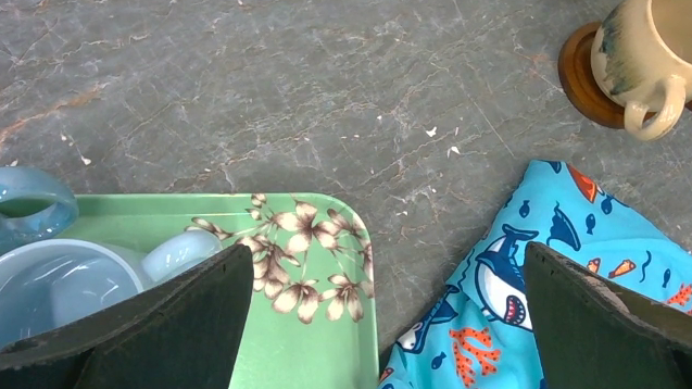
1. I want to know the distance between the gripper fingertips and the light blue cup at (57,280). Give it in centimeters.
Something like 26.9 cm.
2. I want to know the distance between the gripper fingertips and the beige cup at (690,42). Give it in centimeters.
Something like 38.4 cm.
